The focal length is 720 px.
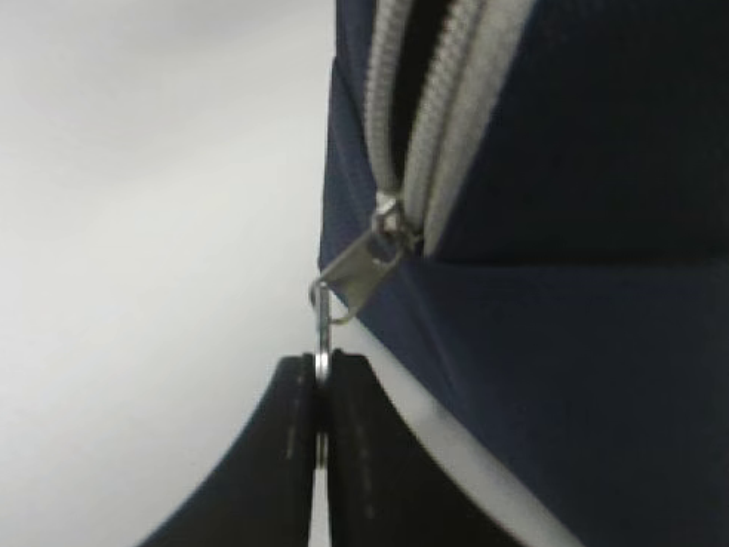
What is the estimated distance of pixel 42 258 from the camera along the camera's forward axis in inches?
9.55

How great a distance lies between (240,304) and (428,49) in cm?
15.3

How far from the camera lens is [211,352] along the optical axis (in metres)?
0.219

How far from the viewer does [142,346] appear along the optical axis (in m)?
0.222

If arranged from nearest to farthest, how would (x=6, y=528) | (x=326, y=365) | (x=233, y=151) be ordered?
(x=326, y=365), (x=6, y=528), (x=233, y=151)

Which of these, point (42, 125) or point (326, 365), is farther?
point (42, 125)

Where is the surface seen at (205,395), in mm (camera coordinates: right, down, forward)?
(-46, 35, 210)

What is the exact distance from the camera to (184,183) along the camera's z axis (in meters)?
0.263

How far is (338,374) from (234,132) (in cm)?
19.2

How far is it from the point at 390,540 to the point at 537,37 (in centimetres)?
5.4

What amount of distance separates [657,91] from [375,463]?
0.176ft

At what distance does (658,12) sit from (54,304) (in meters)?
0.205

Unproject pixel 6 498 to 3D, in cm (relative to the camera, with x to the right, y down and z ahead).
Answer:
(-9.5, 6.0, 19.2)

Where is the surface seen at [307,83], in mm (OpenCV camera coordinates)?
(-24, -79, 298)

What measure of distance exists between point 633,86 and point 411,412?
129 millimetres

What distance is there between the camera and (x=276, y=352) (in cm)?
21.6

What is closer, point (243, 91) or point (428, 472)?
point (428, 472)

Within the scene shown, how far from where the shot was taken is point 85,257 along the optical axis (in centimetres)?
24.3

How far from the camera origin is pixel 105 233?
24.9 centimetres

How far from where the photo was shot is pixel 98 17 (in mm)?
340

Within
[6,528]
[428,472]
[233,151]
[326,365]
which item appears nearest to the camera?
[428,472]

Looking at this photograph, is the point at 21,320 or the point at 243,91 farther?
the point at 243,91

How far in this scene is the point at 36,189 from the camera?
0.864 feet
